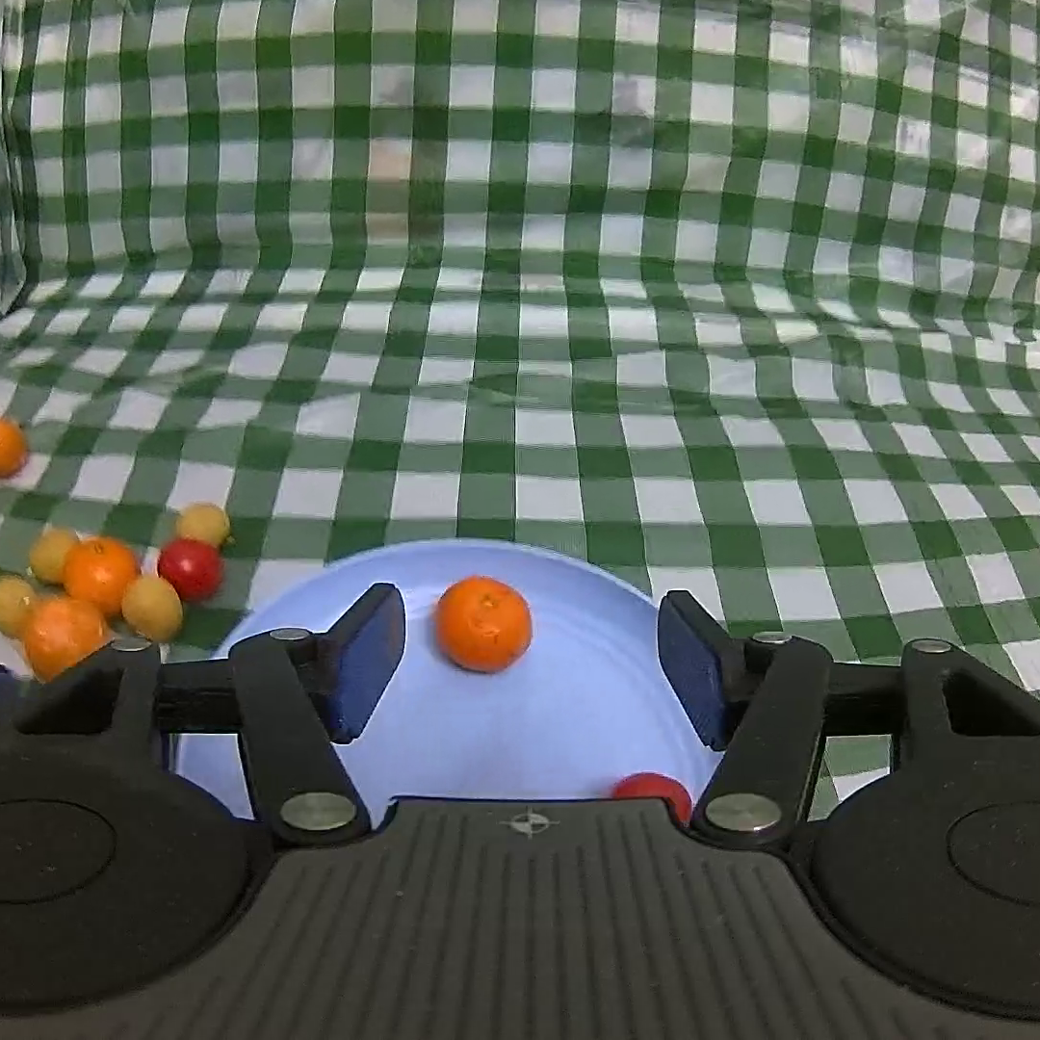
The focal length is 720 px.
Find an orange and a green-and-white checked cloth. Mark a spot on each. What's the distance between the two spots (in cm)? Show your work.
Orange: pixel (483, 624), depth ≈ 26.1 cm
Green-and-white checked cloth: pixel (636, 367), depth ≈ 44.9 cm
Offset in the image plane ≈ 14.0 cm
Depth offset = 44.9 - 26.1 = 18.8 cm
Total distance = sqrt(offset in the image plane^2 + depth offset^2) = sqrt(14.0^2 + 18.8^2) = 23.4 cm
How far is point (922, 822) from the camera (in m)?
0.050
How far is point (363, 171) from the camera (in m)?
0.513
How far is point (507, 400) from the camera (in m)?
0.417
